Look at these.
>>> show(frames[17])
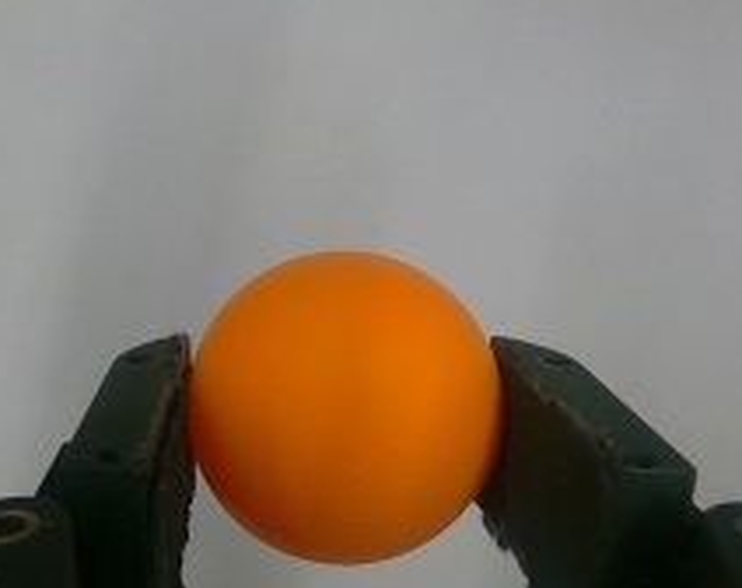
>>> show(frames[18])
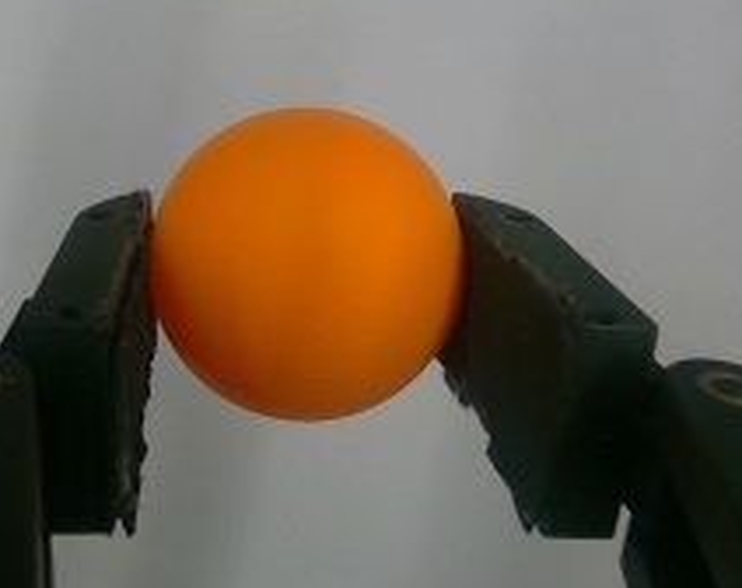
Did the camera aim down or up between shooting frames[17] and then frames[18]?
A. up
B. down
B.
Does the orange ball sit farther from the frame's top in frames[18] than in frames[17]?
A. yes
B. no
B.
